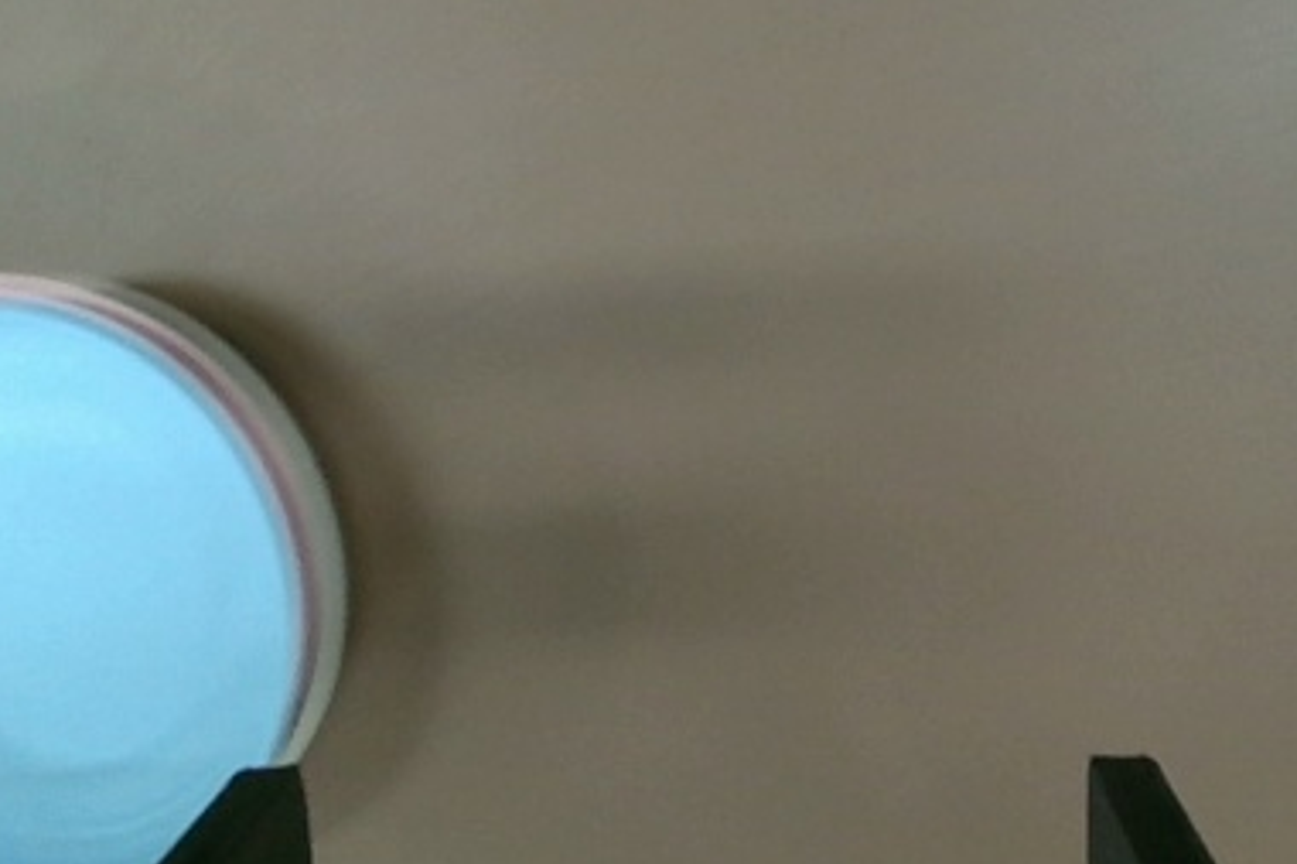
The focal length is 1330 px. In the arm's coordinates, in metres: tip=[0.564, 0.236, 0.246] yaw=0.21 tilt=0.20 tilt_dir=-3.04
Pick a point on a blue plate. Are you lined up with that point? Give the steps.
Blue plate: pixel (15, 606)
Going straight down, the gripper lands at: (904, 421)
Error right in the picture ≈ -0.290 m
Error up in the picture ≈ -0.063 m
Picture right, in the arm's axes = (cos(yaw), sin(yaw)) = (cos(0.21), sin(0.21)) = (0.978, 0.208)
Picture up, in the arm's axes = (-sin(yaw), cos(yaw)) = (-0.208, 0.978)
Move = error right × picture right + error up × picture up = -0.290 × (0.978, 0.208) + (-0.063) × (-0.208, 0.978) = (-0.271, -0.122) m
Target = tip + move = (0.564, 0.236) + (-0.271, -0.122) = (0.293, 0.114) m
Distance to move = √((-0.271)² + (-0.122)²) = 0.297 m
Lined up (within 0.02 m)? 0.297 ≥ 0.02, so no
